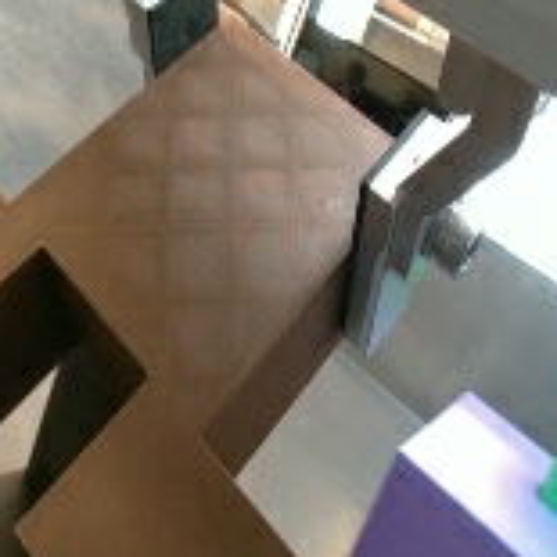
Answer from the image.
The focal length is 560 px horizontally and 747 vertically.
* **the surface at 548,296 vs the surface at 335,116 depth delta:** 0.389 m
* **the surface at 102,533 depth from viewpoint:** 0.088 m
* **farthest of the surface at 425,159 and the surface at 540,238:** The surface at 540,238
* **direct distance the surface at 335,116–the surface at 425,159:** 0.035 m
